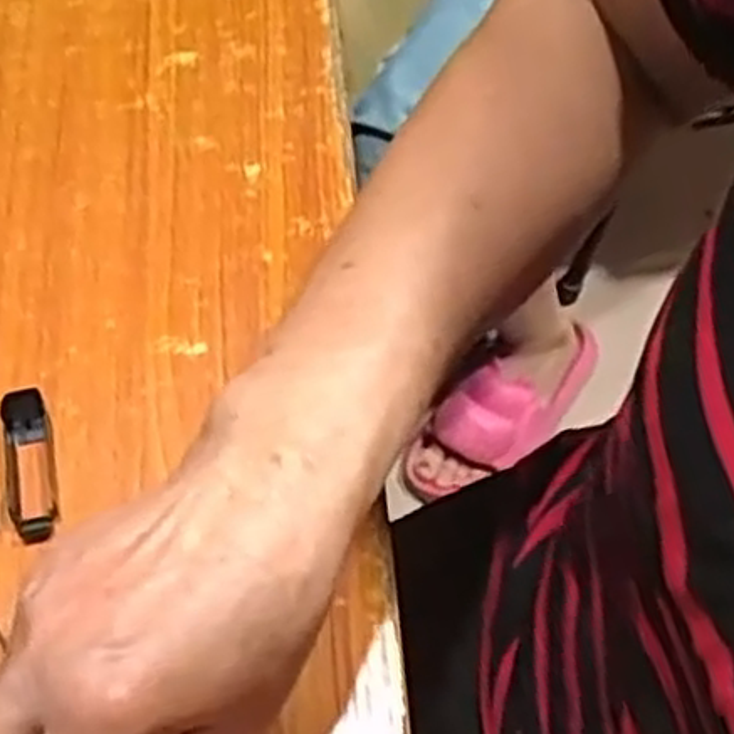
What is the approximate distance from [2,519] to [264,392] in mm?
133

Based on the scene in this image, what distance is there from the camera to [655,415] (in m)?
0.297

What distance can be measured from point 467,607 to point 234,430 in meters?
0.236

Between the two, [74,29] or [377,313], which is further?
[74,29]

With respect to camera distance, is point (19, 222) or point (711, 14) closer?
point (711, 14)

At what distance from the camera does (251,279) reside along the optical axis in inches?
17.45

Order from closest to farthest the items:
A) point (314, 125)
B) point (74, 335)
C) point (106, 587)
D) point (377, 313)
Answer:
1. point (106, 587)
2. point (377, 313)
3. point (74, 335)
4. point (314, 125)

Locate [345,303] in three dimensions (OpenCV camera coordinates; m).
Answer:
(-0.007, -0.019, 0.333)

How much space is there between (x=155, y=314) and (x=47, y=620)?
17.1cm

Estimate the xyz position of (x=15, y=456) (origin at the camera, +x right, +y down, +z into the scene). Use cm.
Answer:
(-13.0, 3.3, 39.9)

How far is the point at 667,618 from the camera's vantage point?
29.5 cm

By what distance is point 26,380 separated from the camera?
0.422 metres

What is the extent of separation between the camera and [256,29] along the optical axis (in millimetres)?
515

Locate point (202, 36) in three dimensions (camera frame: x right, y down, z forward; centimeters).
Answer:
(-7.6, -15.1, 51.3)

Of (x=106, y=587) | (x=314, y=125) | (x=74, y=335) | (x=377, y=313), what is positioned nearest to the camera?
(x=106, y=587)

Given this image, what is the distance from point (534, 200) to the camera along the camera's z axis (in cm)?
35.6

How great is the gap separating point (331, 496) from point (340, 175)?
0.200 m

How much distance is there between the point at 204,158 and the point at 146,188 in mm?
28

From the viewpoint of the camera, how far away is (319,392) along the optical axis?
314 mm

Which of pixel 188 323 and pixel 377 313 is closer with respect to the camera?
pixel 377 313

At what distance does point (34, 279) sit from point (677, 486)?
10.85 inches

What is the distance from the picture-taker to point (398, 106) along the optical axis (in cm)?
73.2

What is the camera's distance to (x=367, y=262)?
0.340 metres
